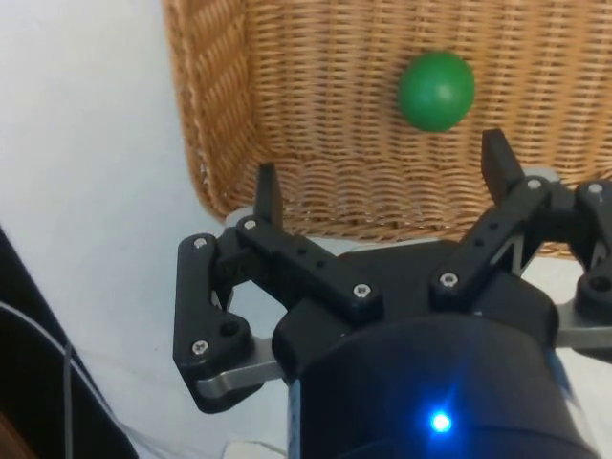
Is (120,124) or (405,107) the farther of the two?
(120,124)

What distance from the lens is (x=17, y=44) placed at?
390 mm

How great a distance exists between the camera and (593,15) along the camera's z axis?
322 mm

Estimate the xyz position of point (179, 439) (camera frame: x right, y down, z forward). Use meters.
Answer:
(-0.151, 0.235, 0.691)

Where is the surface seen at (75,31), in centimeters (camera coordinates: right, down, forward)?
(-15.0, -13.4, 37.7)

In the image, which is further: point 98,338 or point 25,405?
point 25,405

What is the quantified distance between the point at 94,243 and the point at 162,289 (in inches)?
2.80

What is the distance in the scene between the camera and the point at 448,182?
1.284 feet

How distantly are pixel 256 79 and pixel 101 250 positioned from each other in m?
0.228

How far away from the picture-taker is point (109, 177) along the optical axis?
0.452m

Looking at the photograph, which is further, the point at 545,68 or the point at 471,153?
the point at 471,153

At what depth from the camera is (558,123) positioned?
1.192ft

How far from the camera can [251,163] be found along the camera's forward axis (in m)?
0.393

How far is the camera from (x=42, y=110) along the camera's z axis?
0.421 metres

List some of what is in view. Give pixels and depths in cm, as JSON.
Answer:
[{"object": "ball", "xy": [436, 90], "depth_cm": 32.6}]

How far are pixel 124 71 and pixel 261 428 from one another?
42.4 centimetres

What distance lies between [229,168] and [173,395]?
13.79 inches

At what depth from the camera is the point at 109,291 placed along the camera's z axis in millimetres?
539
